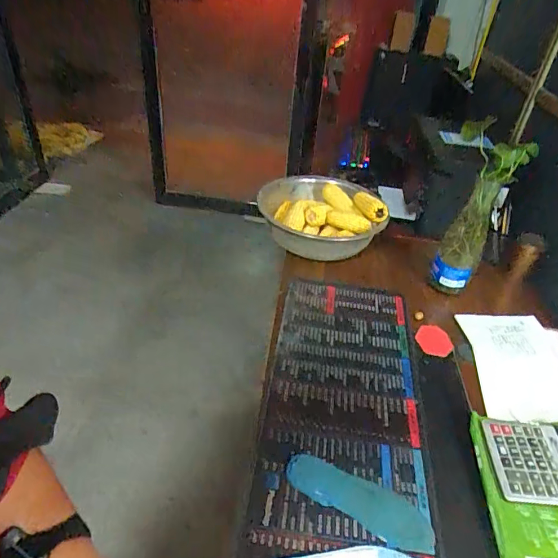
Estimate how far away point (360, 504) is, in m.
0.655
